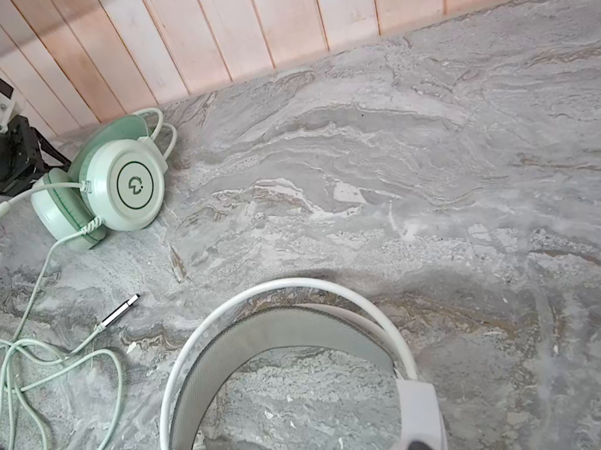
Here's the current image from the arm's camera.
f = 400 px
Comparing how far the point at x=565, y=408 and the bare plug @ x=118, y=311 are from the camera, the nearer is the point at x=565, y=408.
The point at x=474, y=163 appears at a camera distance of 38 cm.
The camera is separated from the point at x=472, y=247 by 34 cm.
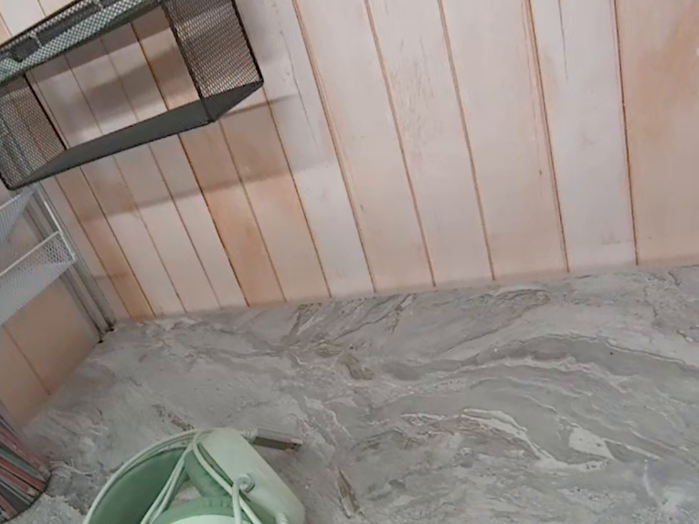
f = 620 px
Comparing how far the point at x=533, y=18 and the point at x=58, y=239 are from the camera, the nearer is the point at x=533, y=18.
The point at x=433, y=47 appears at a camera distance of 64 cm.
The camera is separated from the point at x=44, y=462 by 64 cm.
